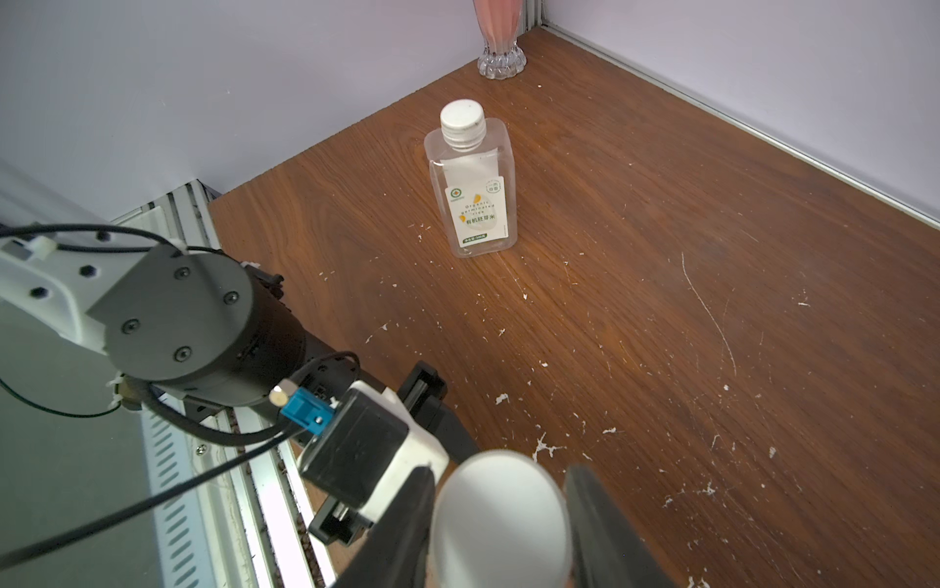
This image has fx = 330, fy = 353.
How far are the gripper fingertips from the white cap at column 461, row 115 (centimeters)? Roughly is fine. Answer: 28 centimeters
